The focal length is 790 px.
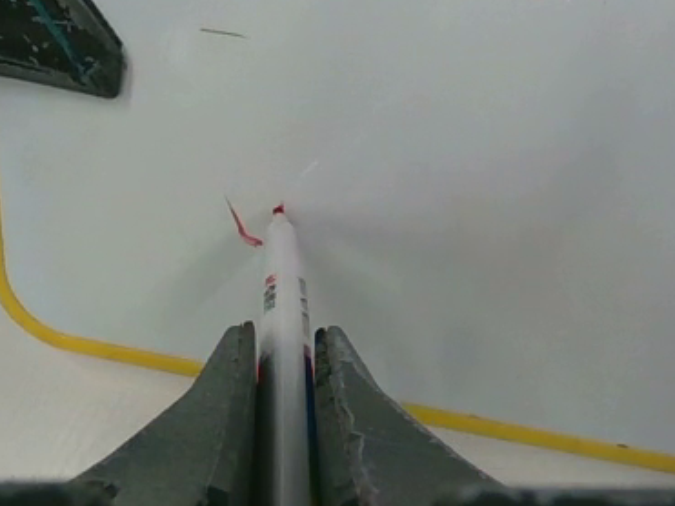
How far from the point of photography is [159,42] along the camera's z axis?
205 millimetres

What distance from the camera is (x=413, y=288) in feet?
0.749

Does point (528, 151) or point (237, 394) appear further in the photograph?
point (528, 151)

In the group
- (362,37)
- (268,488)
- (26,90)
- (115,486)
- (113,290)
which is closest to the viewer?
(115,486)

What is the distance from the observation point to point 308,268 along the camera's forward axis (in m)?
0.231

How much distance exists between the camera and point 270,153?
0.216 meters

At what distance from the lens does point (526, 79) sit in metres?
0.196

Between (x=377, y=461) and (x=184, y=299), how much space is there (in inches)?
6.59

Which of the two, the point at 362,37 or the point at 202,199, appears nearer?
the point at 362,37

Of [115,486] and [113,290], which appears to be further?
[113,290]

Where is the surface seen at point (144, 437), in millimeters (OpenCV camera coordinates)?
(-23, 22, 91)

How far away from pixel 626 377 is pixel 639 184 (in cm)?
6.0

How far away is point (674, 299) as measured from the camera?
0.217 meters

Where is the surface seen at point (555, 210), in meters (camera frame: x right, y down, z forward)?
(0.057, -0.011, 0.211)

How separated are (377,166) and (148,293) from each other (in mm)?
85

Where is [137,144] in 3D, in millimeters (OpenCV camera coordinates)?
(-57, -31, 221)

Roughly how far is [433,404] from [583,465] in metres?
0.053

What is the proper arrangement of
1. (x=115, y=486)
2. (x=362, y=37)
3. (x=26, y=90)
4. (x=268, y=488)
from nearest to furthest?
(x=115, y=486) → (x=268, y=488) → (x=362, y=37) → (x=26, y=90)

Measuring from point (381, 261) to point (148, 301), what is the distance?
0.248 feet

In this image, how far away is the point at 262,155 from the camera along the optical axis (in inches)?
8.53

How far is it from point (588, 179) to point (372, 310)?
0.071 meters

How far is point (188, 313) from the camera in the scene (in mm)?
245

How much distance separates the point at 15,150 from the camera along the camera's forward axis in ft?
0.748
